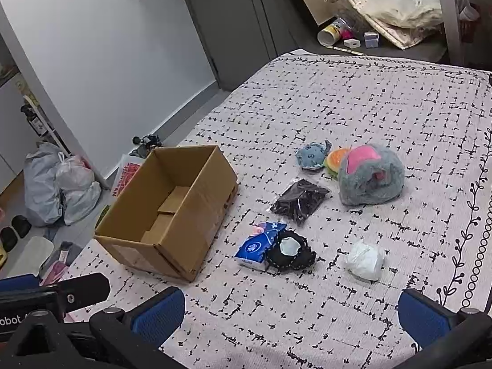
Q1. The white crumpled wad narrower than 0.03 m?
A1. no

Q2. To bring the white crumpled wad to the black pouch, is the motion to the right or to the left in the image?
A2. left

Q3. The blue tissue pack doesn't move. Which way, right or left, does the white crumpled wad need to travel in the image to reach it?
A3. left

